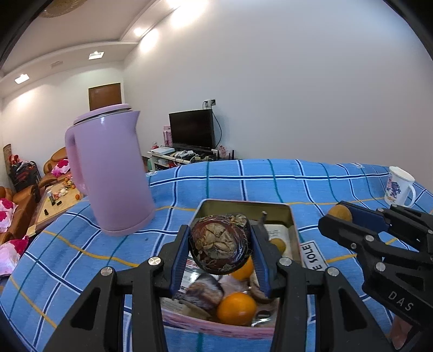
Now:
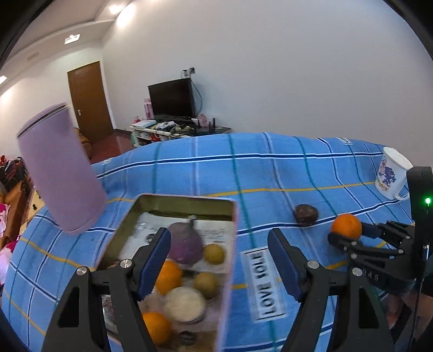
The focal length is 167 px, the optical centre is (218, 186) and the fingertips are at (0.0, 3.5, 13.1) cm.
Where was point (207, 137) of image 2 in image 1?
[250, 160]
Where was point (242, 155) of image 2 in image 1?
[281, 176]
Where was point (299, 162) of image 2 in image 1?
[324, 182]
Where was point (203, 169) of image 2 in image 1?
[250, 186]
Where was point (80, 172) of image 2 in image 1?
[136, 174]
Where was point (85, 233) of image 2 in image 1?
[133, 234]
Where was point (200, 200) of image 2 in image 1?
[261, 206]
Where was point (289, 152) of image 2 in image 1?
[316, 175]
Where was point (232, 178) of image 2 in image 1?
[274, 194]
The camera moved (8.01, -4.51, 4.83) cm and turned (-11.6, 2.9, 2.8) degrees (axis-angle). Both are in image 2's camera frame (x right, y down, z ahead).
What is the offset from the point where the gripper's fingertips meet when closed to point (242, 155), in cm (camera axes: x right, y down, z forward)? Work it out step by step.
In image 1: (281, 176)
Lens distortion: too large to triangulate
Estimated depth: about 32.3 cm
Right of the camera: about 4.8 cm
Down from the camera: about -6.1 cm
From the fingertips = (right, down, depth) - fingertips = (4.8, -6.1, 32.3) - (0.0, 3.5, 13.1) = (4.8, -9.6, 19.2) cm
Between the fingers? no
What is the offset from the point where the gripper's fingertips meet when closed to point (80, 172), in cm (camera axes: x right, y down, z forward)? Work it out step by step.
In image 1: (136, 174)
Lens distortion: too large to triangulate
Estimated depth: about 21.7 cm
Right of the camera: about -24.2 cm
Down from the camera: about -2.6 cm
From the fingertips = (right, down, depth) - fingertips = (-24.2, -2.6, 21.7) - (0.0, 3.5, 13.1) = (-24.2, -6.1, 8.6) cm
Between the fingers? no
